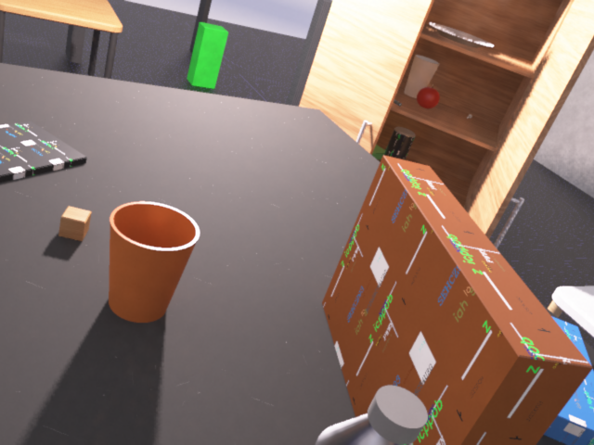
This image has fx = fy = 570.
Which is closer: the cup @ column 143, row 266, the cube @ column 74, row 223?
the cup
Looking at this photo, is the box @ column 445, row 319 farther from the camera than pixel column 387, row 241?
no
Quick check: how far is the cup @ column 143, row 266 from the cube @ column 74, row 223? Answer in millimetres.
164 mm
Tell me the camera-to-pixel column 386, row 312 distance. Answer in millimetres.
526 mm
